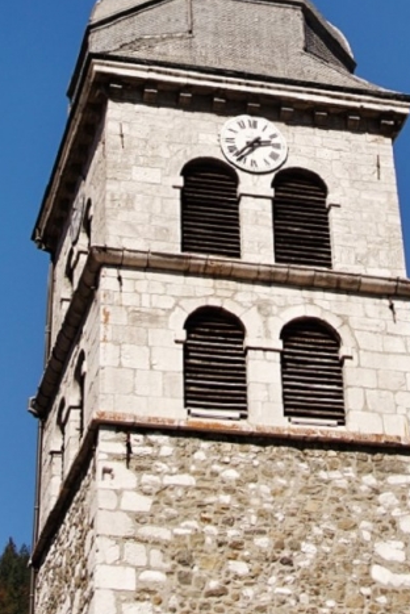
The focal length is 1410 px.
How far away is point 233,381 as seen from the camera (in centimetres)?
2118

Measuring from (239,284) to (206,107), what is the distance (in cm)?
358

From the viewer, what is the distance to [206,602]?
19103 millimetres

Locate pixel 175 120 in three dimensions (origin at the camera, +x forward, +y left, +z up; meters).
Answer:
(23.59, 0.50, 3.12)

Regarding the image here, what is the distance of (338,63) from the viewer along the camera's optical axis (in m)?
26.9

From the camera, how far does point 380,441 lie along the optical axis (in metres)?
20.9

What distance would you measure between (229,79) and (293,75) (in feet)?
4.59

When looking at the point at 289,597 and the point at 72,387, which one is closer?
the point at 289,597

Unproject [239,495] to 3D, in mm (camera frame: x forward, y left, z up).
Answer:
(20056, -487, -2591)

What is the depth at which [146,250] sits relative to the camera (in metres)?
21.8

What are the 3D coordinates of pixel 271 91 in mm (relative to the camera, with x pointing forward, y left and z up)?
(24005, -1136, 3682)

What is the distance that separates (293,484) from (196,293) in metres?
3.31

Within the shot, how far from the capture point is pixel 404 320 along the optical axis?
2245 cm

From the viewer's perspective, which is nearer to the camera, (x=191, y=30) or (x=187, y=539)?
(x=187, y=539)

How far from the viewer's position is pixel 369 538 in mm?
20216

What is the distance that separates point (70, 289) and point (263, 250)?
4534 millimetres

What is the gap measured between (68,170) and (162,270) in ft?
15.6

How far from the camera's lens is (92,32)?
26.6m

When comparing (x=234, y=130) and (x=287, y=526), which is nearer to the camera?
(x=287, y=526)

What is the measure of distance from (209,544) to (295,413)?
2.62 meters

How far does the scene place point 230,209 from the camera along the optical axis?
23.0 m
